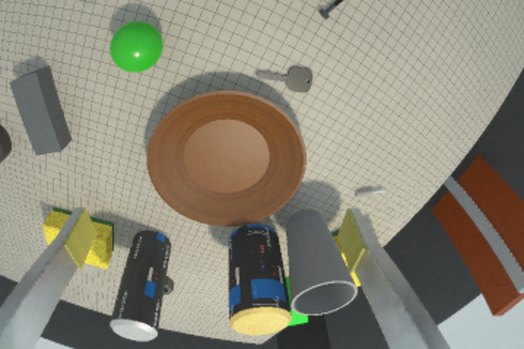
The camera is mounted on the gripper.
Q: How far away is the key from the hand's fingertips in cm? Number only.
A: 17.5
Q: Which way is the can located at (142, 286) from the fingertips, left or right, and how far in cm? Number only. Count right as positive.
A: -9.2
Q: In which lateral direction, left or right, does the block located at (41, 111) sit relative to the gripper?
A: left
Q: Tell me whether the bolt sits left of the fingers. (Y/N)
A: N
Q: What is the remaining forward travel for the fingers to reach the ball in cm? Number only.
A: 12.4
Q: Is the can located at (257, 281) beyond where the jaws end up after a 5 cm advance along their pointing direction? (Y/N)
A: Y
